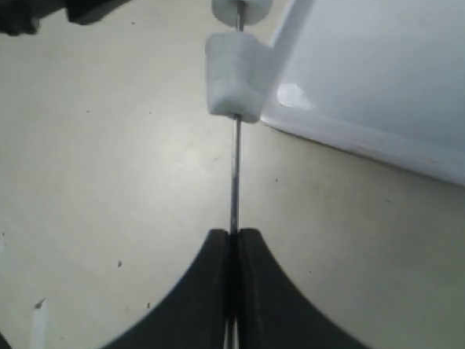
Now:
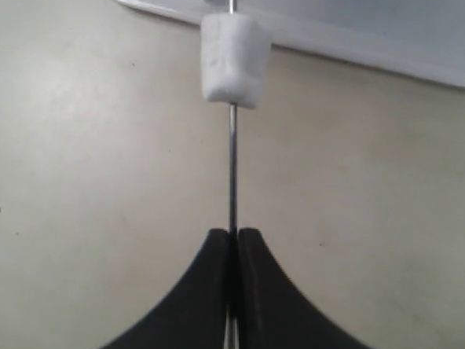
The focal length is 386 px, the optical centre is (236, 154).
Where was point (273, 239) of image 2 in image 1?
out of view
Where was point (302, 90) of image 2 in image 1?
[457, 225]
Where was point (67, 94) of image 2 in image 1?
[216, 202]
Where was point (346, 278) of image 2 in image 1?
out of view
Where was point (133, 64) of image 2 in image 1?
[276, 180]
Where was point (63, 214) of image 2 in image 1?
hidden
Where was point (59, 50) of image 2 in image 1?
[212, 161]
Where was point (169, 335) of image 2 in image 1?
on the gripper
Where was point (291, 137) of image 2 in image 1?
[444, 276]
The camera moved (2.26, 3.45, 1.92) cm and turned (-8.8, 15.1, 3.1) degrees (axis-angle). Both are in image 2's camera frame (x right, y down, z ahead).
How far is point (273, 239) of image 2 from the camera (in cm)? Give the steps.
In image 1: out of view, so can't triangulate
Depth ≈ 20.8 cm
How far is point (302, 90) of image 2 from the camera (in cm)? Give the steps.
In image 1: (457, 225)
Lens distortion: small
Corrected for the turn = (457, 225) rotated by (8.8, -15.1, -3.1) degrees = (337, 152)
Parallax in y = 152 - 90 = 62 px
Pixels from centre = 152 - 154 = -2 px
Depth = (focal length * move down - pixels from centre * move ahead) / parallax = (386 * 3.45 - (-2) * 1.92) / 62 = (1331.7 - (-3.84)) / 62 = 1335.54 / 62 = 21.5 cm
